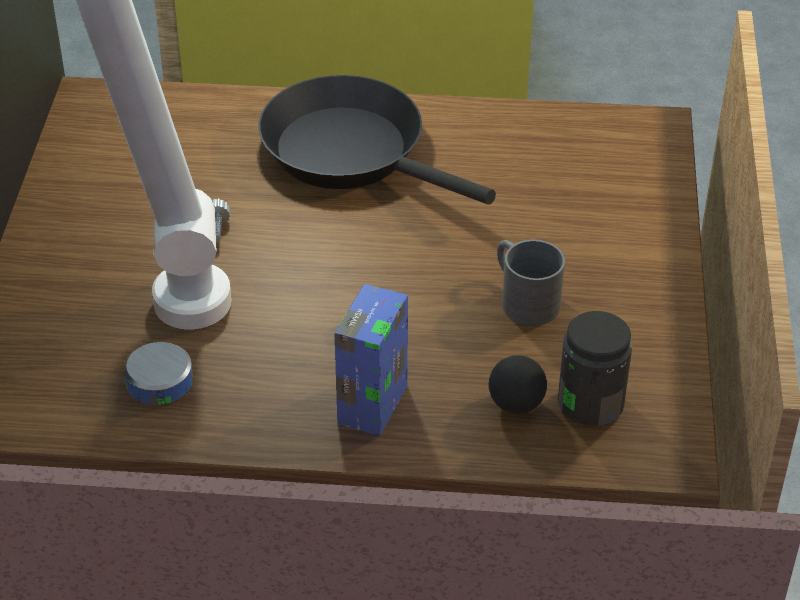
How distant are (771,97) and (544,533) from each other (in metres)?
2.488

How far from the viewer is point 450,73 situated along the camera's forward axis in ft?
12.083

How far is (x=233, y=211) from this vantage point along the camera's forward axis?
2.409 m

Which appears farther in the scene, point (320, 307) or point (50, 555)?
point (320, 307)

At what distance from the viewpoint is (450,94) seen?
3722mm

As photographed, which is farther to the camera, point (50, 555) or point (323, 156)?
point (323, 156)

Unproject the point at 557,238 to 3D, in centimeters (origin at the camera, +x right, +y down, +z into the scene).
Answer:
(22.0, -8.6, 236.9)

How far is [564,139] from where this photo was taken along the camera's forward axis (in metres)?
2.531

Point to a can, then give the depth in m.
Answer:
[158, 373], 2.128 m

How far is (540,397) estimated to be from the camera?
209.5 cm

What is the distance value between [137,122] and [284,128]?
542mm

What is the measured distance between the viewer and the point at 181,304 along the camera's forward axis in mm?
2219

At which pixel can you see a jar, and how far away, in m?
(594, 368), 2.036 m

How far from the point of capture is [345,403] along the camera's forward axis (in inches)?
81.98

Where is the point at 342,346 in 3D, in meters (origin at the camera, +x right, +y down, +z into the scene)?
(-0.068, 0.055, 2.015)

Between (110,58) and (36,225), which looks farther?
(36,225)

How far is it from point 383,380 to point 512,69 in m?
1.742

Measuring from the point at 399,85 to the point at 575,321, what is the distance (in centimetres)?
173.8

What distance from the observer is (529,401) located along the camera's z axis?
2086mm
